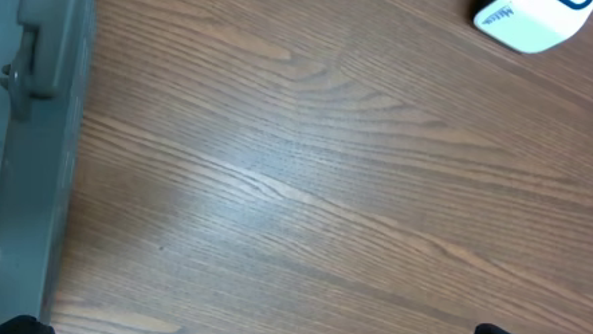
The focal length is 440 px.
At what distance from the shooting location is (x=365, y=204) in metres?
0.457

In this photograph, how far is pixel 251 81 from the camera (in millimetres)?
421

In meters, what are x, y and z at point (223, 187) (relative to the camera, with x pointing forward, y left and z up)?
(0.412, 0.070, -0.019)

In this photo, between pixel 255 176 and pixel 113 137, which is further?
pixel 255 176

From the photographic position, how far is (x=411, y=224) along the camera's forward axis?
0.473 meters

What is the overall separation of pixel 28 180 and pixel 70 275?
29.2 cm

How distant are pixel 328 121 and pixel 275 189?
8.7cm

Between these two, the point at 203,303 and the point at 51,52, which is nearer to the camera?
the point at 51,52

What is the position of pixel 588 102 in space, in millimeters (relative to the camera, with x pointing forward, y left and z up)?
(541, -339, 74)

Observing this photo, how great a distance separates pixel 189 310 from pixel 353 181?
20.6cm

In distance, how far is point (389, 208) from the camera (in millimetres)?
465

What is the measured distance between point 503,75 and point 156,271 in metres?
0.424

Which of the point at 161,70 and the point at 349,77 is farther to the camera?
the point at 349,77

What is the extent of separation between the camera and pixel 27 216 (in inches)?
4.81

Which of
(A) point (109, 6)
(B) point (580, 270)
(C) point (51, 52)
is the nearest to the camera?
(C) point (51, 52)

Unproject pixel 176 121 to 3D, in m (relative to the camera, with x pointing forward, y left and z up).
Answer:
(0.399, 0.112, 0.042)

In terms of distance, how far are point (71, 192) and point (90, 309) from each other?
108 mm

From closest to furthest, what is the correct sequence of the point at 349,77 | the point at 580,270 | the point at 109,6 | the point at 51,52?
the point at 51,52 < the point at 109,6 < the point at 349,77 < the point at 580,270

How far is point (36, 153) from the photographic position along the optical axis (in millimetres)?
123

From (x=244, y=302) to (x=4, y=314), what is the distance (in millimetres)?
312

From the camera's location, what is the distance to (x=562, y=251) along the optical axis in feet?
1.747

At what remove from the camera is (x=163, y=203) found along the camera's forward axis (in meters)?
0.395

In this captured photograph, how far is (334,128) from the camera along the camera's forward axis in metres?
0.446
